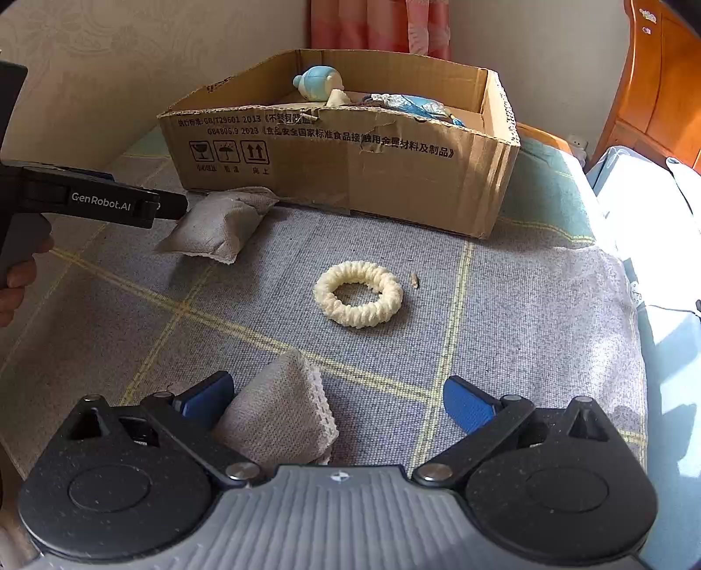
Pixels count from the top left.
please estimate depth for the surface at (76, 292)
Use inches.
The surface at (76, 292) sits about 7.7 inches away.
What's the range from the camera to the surface at (481, 273) (inches)?
I'd estimate 7.7 inches.
Is the camera more than 3 inches away from the surface at (252, 451)? True or false?
true
Depth of the surface at (292, 168) minus depth of the surface at (326, 479) (inches)?
My estimate is 5.8 inches.
For this photo, is the surface at (290, 398) or the surface at (157, 305) closer to the camera?
The surface at (290, 398) is nearer.
What's the as-the-crow-flies distance from the surface at (157, 305) to the surface at (252, 451) (inches)?
Estimated: 5.1 inches.
If you stretched a string from the surface at (326, 479) straight to the surface at (290, 398), how long would it be (inches)?
About 2.8 inches apart.
